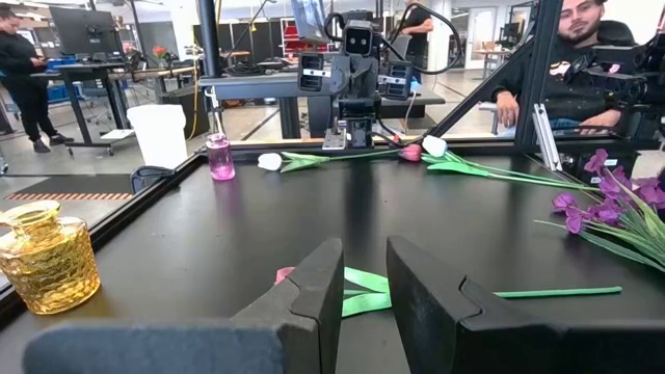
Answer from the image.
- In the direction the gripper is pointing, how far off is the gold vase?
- Along the gripper's pointing direction, the gold vase lies ahead of the fingertips by 16.6 centimetres.
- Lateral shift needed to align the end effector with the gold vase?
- The side-to-side move that centers the gripper on the gold vase is 27.3 centimetres to the left.
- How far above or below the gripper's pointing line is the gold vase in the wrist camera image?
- In the eye-in-hand camera, the up/down gap between the gripper's aim and the gold vase is 10.6 centimetres down.
